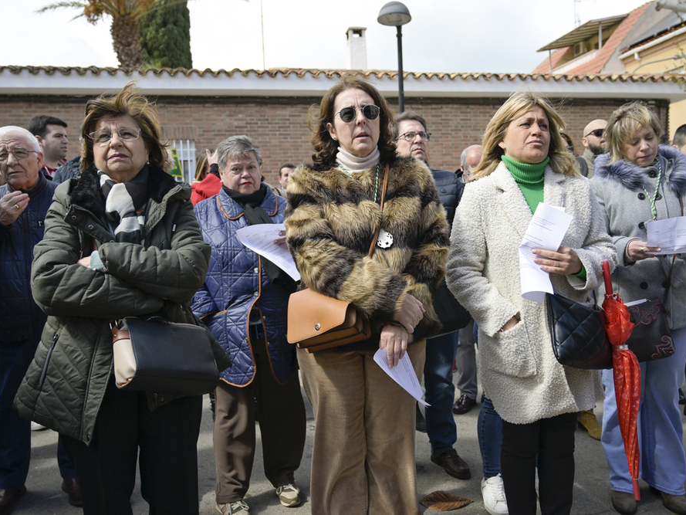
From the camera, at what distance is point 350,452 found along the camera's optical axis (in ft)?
8.37

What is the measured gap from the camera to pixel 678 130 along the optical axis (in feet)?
15.1

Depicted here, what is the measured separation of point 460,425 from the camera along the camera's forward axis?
437 centimetres

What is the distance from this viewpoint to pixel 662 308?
118 inches

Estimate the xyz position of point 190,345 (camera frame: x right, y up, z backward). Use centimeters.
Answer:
(-60, -35, -220)

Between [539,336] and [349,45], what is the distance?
1677cm

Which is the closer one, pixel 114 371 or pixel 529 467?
pixel 114 371

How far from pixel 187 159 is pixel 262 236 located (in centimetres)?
1037

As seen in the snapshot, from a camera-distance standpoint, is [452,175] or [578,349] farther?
[452,175]

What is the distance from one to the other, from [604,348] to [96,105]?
2.46 meters

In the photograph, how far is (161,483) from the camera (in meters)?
2.29

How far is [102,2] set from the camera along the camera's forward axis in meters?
15.5

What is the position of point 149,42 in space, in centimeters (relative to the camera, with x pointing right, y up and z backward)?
(-633, 702, -1827)

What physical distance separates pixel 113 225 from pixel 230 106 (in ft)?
35.7

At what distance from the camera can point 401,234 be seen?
8.00 feet

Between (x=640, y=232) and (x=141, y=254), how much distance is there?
2642 millimetres

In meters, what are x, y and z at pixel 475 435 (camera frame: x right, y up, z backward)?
(1.00, -1.34, -4.14)

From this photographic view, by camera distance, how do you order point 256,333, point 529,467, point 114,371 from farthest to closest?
point 256,333, point 529,467, point 114,371

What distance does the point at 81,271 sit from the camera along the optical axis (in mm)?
2145

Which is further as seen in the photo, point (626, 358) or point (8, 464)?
point (8, 464)

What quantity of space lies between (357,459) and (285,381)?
819 millimetres

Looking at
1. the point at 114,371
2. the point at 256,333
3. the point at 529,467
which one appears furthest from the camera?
the point at 256,333

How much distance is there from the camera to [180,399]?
92.9 inches
